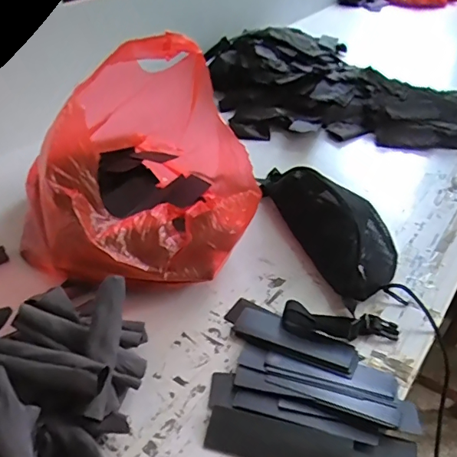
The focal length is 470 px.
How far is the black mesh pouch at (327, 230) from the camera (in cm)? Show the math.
Edge pixels: (275, 169), (369, 298)
Physical size ≈ 25.4 cm
Size in pixels = √((369 - 275)² + (298 - 169)²) = 160 px
Distance from the camera = focal length · physical size / size in pixels = 470 · 25.4 / 160 = 74.6 cm
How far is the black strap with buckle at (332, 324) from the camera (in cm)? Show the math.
Edge pixels: (282, 315), (398, 337)
Physical size ≈ 15.2 cm
Size in pixels = √((398 - 282)² + (337 - 315)²) = 118 px
Distance from the camera = focal length · physical size / size in pixels = 470 · 15.2 / 118 = 60.5 cm
